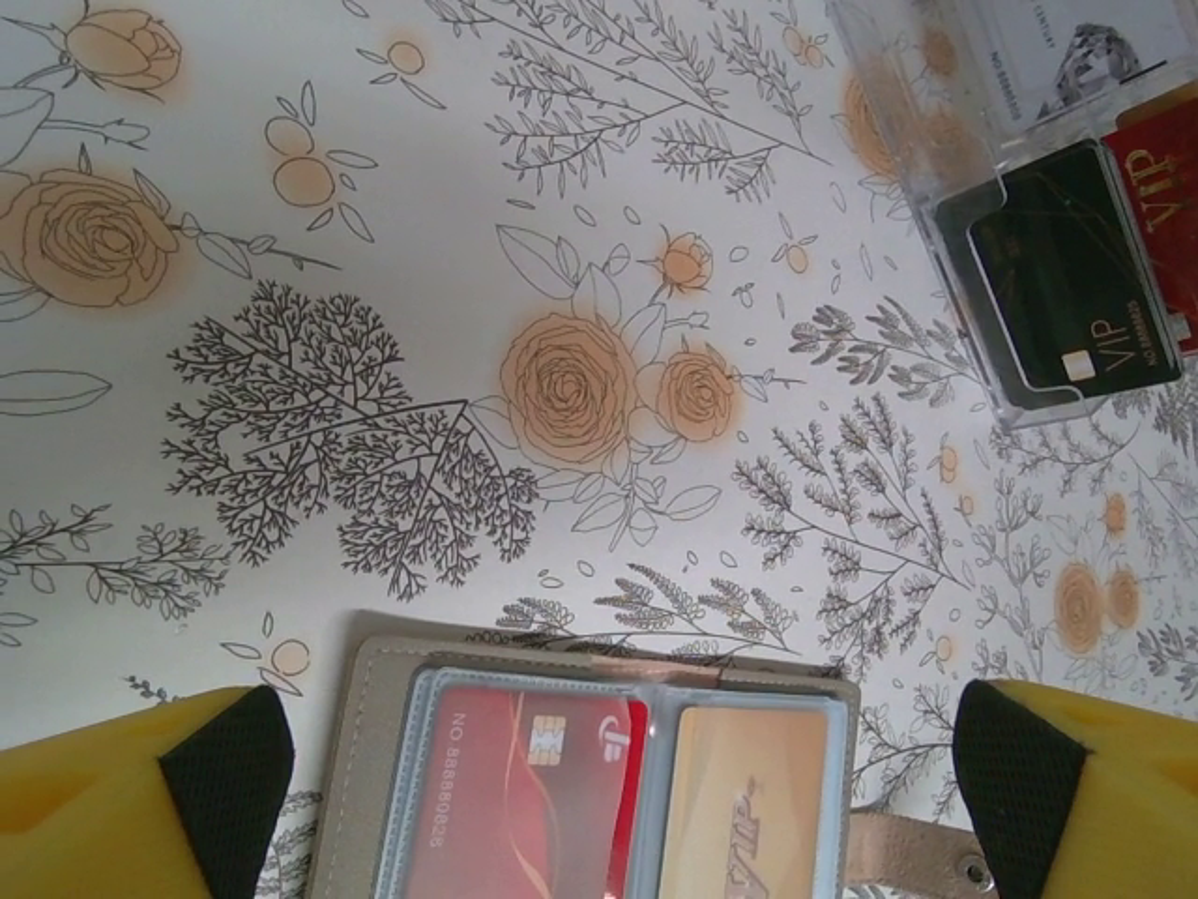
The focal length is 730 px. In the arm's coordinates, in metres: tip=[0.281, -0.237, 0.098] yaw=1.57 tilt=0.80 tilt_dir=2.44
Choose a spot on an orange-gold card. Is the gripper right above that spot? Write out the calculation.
Orange-gold card: at (742, 828)
Where the gripper would land: (421, 649)
Offset right in the picture: about 0.087 m
Offset up in the picture: about -0.054 m
Picture right, in the arm's axes = (cos(yaw), sin(yaw)) = (cos(1.57), sin(1.57)) = (0.001, 1.000)
Picture up, in the arm's axes = (-sin(yaw), cos(yaw)) = (-1.000, 0.001)
Move = offset right * picture right + offset up * picture up = 0.087 * (0.001, 1.000) + (-0.054) * (-1.000, 0.001) = (0.054, 0.087) m
New position = tip + move = (0.281, -0.237) + (0.054, 0.087) = (0.335, -0.150) m
Length of the move = sqrt(0.054^2 + 0.087^2) = 0.102 m
Lined up (within 0.02 m)? 0.102 >= 0.02, so no
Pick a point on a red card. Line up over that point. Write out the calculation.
Red card: at (530, 768)
Where the gripper would land: (421, 649)
Offset right in the picture: about 0.023 m
Offset up in the picture: about -0.027 m
Picture right, in the arm's axes = (cos(yaw), sin(yaw)) = (cos(1.57), sin(1.57)) = (0.001, 1.000)
Picture up, in the arm's axes = (-sin(yaw), cos(yaw)) = (-1.000, 0.001)
Move = offset right * picture right + offset up * picture up = 0.023 * (0.001, 1.000) + (-0.027) * (-1.000, 0.001) = (0.027, 0.023) m
New position = tip + move = (0.281, -0.237) + (0.027, 0.023) = (0.308, -0.214) m
Length of the move = sqrt(0.027^2 + 0.023^2) = 0.035 m
Lined up before the move (within 0.02 m)? 0.035 >= 0.02, so no
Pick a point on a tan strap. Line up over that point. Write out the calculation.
Tan strap: at (925, 860)
Where the gripper would land: (421, 649)
Offset right in the picture: about 0.161 m
Offset up in the picture: about -0.078 m
Picture right, in the arm's axes = (cos(yaw), sin(yaw)) = (cos(1.57), sin(1.57)) = (0.001, 1.000)
Picture up, in the arm's axes = (-sin(yaw), cos(yaw)) = (-1.000, 0.001)
Move = offset right * picture right + offset up * picture up = 0.161 * (0.001, 1.000) + (-0.078) * (-1.000, 0.001) = (0.078, 0.161) m
New position = tip + move = (0.281, -0.237) + (0.078, 0.161) = (0.359, -0.076) m
Length of the move = sqrt(0.078^2 + 0.161^2) = 0.179 m
Lined up before the move (within 0.02 m)? 0.179 >= 0.02, so no
